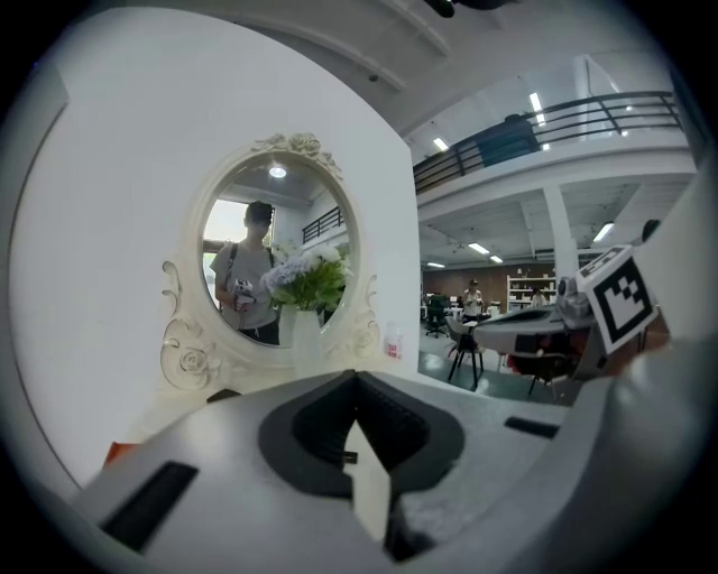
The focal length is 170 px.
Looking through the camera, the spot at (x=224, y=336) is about 12.8 inches away.
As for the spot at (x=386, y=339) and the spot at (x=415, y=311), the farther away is the spot at (x=415, y=311).
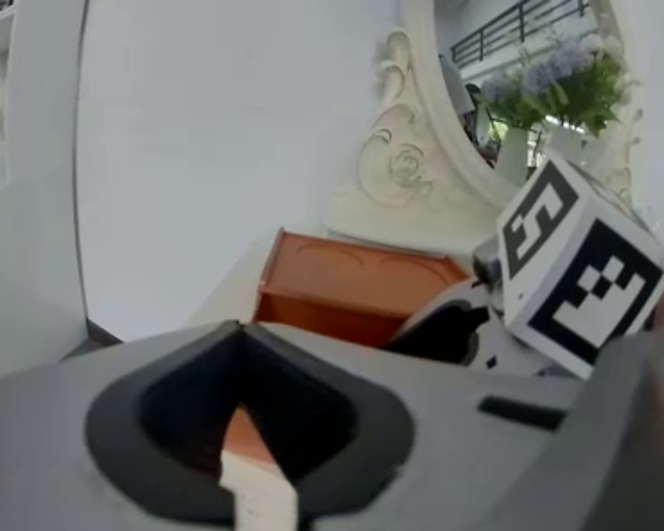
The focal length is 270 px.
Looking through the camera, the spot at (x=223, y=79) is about 18.8 inches away.
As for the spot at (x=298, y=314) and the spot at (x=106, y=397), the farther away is the spot at (x=298, y=314).
